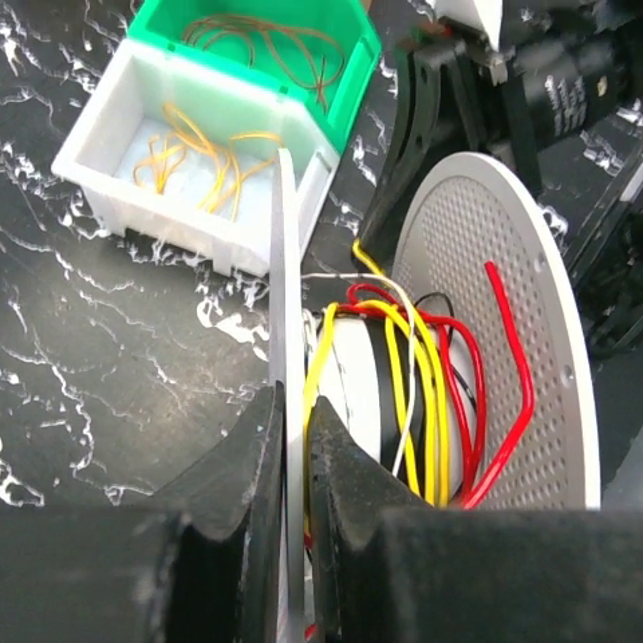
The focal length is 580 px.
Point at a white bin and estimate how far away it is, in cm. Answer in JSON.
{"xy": [150, 79], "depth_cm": 44.3}
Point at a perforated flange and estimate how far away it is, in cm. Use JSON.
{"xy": [474, 221], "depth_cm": 18.6}
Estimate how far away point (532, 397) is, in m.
0.144
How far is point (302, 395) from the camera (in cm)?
12.1
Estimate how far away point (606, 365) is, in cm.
49.0
